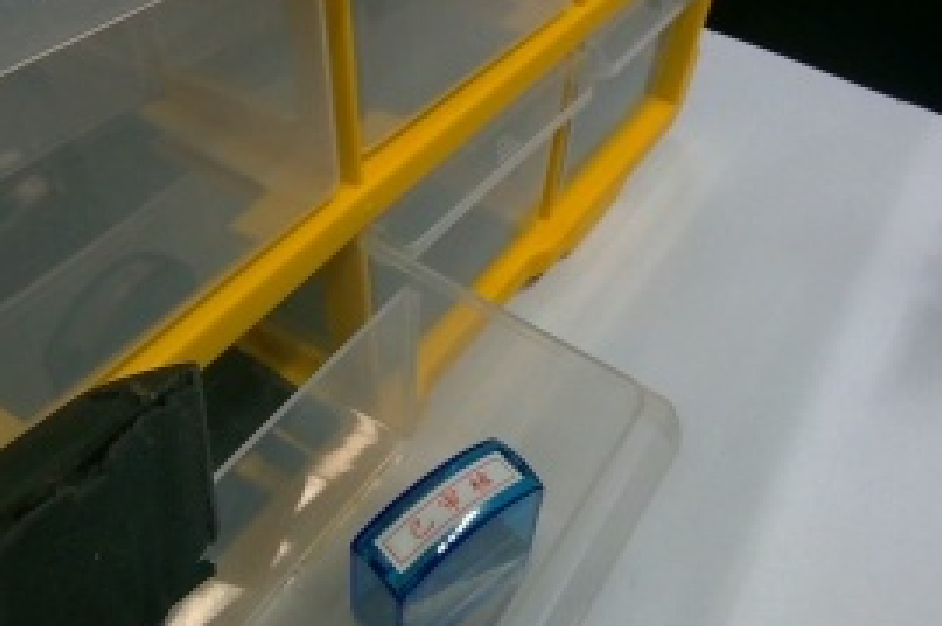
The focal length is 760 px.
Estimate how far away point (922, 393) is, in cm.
32.5
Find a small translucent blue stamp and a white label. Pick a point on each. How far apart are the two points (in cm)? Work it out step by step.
Small translucent blue stamp: at (439, 550), depth ≈ 17.2 cm
White label: at (449, 505), depth ≈ 17.8 cm
Offset across the image ≈ 1.0 cm
Depth offset = 17.8 - 17.2 = 0.6 cm
Straight-line distance = √(offset across the image² + depth offset²) = √(1.0² + 0.6²) = 1.2 cm
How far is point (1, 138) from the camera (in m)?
0.105
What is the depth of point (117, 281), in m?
0.136
